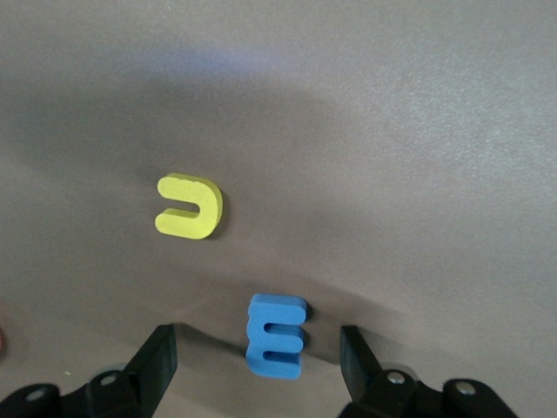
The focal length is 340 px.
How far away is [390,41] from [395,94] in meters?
0.017

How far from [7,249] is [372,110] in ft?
0.527

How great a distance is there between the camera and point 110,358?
6.10 inches

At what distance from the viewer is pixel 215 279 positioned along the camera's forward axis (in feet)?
0.461

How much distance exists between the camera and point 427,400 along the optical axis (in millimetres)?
102

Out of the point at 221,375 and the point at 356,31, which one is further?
the point at 221,375

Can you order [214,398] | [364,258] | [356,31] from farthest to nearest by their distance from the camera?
[214,398] → [364,258] → [356,31]

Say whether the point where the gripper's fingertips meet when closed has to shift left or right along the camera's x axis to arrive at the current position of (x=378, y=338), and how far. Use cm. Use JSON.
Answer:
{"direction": "right", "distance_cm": 5.2}

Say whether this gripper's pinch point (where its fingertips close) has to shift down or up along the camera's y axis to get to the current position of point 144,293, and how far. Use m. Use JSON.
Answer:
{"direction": "up", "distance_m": 0.024}

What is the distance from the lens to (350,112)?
120 mm

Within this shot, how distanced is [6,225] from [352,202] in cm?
14.3

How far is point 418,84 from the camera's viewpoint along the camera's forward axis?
11.6cm

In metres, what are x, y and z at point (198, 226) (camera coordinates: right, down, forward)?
(-0.031, 0.006, 0.126)

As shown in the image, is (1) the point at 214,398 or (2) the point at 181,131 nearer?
(2) the point at 181,131

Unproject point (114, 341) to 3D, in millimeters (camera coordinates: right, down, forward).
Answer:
(-76, 60, 152)

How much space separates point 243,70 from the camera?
11.8cm

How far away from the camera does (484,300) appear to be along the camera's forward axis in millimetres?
135

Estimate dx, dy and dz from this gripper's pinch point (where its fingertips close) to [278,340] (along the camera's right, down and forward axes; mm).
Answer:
(10, -7, -27)

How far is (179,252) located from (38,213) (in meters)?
0.061

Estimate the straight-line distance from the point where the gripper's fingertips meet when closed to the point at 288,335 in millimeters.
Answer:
32

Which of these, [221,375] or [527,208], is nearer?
[527,208]

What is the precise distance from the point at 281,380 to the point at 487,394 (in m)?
0.084

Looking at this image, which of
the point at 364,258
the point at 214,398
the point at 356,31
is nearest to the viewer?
the point at 356,31

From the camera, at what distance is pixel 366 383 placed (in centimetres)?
11.0

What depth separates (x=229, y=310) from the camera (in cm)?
14.4

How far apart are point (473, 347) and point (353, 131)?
0.342 ft

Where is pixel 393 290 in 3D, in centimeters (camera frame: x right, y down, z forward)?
(4.6, 3.3, 13.7)
